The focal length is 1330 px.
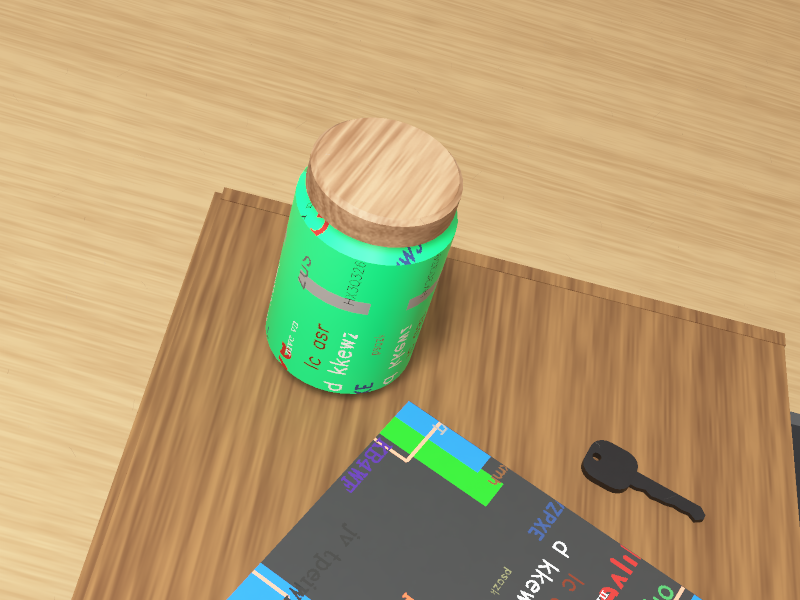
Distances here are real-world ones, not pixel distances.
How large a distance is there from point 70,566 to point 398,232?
437 millimetres

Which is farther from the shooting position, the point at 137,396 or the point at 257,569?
the point at 137,396

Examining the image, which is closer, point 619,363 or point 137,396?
point 619,363

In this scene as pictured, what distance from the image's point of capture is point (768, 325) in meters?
1.103

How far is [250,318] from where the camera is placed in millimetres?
571

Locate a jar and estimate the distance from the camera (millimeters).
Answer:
(362, 254), 490 millimeters

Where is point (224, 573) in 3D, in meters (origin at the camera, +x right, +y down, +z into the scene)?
(-0.064, 0.101, 0.488)

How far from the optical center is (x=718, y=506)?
0.560m

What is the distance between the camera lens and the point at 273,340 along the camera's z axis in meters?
0.550

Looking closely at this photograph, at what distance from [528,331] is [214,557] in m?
0.187

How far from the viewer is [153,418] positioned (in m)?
0.526

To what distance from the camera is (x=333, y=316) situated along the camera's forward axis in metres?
0.514

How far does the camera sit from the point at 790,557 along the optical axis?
1.806 ft

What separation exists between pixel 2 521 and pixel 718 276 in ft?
2.035

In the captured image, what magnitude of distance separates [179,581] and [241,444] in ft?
0.217

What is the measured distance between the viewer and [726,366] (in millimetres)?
616

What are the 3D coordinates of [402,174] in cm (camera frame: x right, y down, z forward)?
(0.1, -4.7, 49.6)
